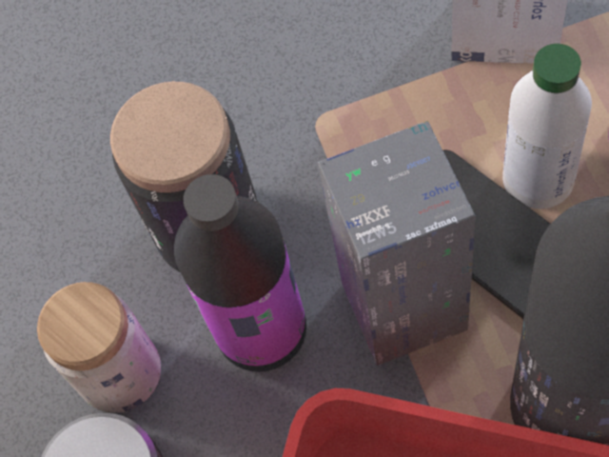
What's the range from the camera to the jar located at (99, 347) (centimetres)? Just the number. 73.9
Which is at a greater distance from the camera, the point at (178, 455) or the box located at (401, 240)? point at (178, 455)
The point at (24, 155) — depth (centimetres)? Just the number. 93.3
Is the bottle located at (546, 129) nearer than 110 centimetres to the camera or not? Yes or no? Yes
